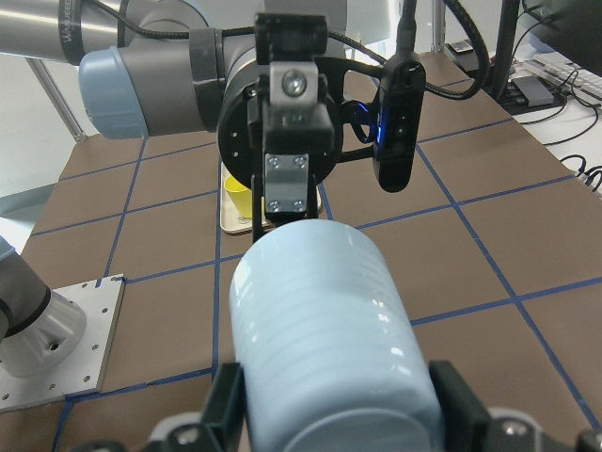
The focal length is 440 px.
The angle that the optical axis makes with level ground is 41°.
